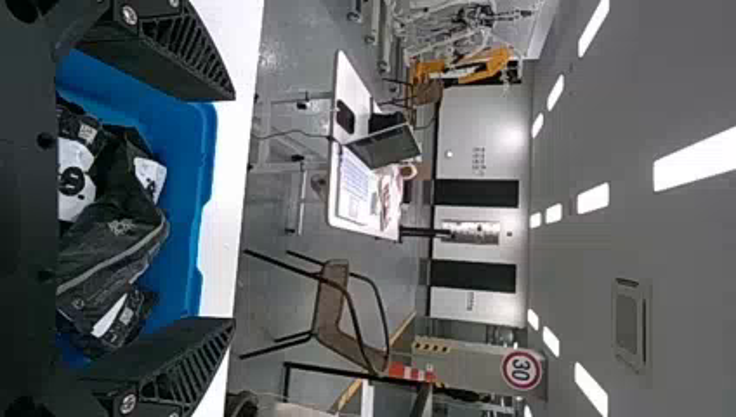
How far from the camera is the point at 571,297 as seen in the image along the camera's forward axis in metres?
5.730

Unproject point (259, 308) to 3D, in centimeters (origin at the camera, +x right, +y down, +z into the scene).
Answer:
(-64.8, 57.6, 213.0)

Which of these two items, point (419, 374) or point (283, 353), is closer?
point (283, 353)

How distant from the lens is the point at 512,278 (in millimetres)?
8772

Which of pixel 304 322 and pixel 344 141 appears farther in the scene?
pixel 304 322

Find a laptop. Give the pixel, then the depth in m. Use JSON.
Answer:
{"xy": [382, 146], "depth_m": 1.375}

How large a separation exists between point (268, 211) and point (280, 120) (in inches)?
22.79

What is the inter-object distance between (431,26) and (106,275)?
556.0 centimetres

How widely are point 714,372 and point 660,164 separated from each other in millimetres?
1605

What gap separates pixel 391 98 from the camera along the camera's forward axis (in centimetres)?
514.7

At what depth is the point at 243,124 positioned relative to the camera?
63.3 cm

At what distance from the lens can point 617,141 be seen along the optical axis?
14.129ft

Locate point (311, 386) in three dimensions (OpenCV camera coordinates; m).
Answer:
(-0.476, 1.372, 2.863)

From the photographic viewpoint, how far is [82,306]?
0.321m

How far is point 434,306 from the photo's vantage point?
9298 millimetres

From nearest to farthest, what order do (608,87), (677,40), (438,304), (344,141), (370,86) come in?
(344,141) → (677,40) → (370,86) → (608,87) → (438,304)

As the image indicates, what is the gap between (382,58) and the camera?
4424mm

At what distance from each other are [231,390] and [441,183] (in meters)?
7.280

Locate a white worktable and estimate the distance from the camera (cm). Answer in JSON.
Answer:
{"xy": [348, 87], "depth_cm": 134.5}
